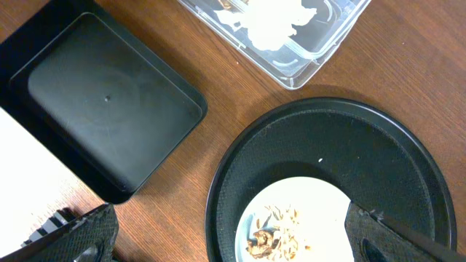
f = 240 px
<question>In this image, is the pale plate seen at (314,197) less than 36 cm from the tips of the fingers?</question>
<answer>Yes</answer>
